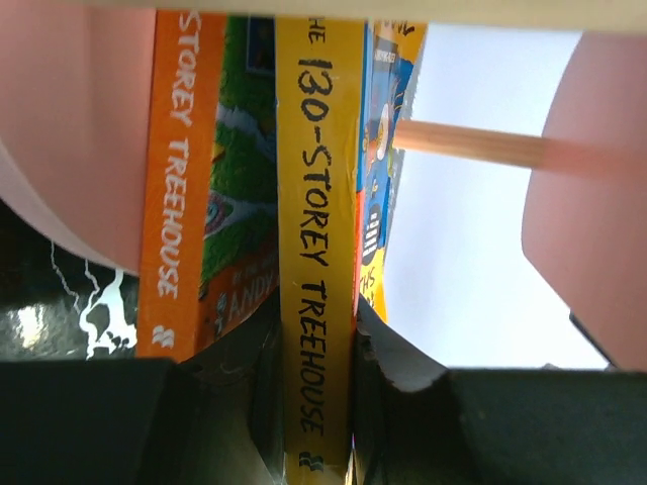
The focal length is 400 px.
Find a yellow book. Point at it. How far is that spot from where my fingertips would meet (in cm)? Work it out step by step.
Where the fingertips would meet: pixel (319, 297), depth: about 14.9 cm
Yellow book: pixel (315, 253), depth: about 9.3 cm
Forward = object depth - fingertip depth = 9.3 - 14.9 = -5.6 cm
Right of the fingertips: about 0.0 cm
Down from the fingertips: about -1.8 cm
Distance = sqrt(forward^2 + right^2 + down^2) = sqrt((-5.6)^2 + 0.0^2 + (-1.8)^2) = 5.9 cm
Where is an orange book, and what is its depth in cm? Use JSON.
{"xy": [172, 202], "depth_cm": 11.0}
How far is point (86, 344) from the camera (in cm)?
14.5
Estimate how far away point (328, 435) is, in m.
0.11
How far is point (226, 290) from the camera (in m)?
0.13
